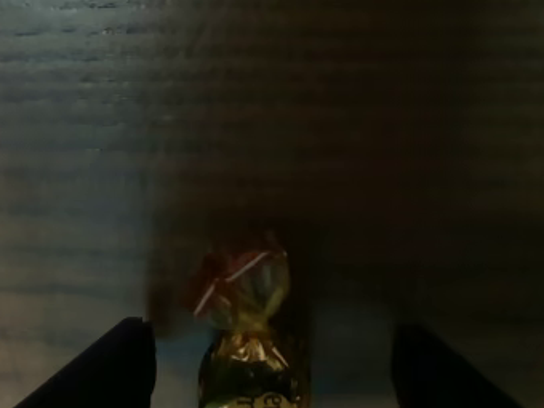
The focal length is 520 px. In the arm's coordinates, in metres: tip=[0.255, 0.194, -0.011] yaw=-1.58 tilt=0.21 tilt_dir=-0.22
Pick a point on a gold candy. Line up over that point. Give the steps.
Gold candy: at (248, 340)
Spot straight below the gripper: (286, 317)
Gap right in the picture ≈ -0.006 m
Gap up in the picture ≈ 0.003 m
Picture right, in the arm's axes = (cos(yaw), sin(yaw)) = (cos(-1.58), sin(-1.58)) = (-0.009, -1.000)
Picture up, in the arm's axes = (-sin(yaw), cos(yaw)) = (1.000, -0.009)
Move = gap right × picture right + gap up × picture up = -0.006 × (-0.009, -1.000) + 0.003 × (1.000, -0.009) = (0.003, 0.006) m
New position = tip + move = (0.255, 0.194) + (0.003, 0.006) = (0.258, 0.200) m
Length of the move = √(0.003² + 0.006²) = 0.007 m
Lined up already (within 0.02 m)? 0.007 < 0.02, so yes
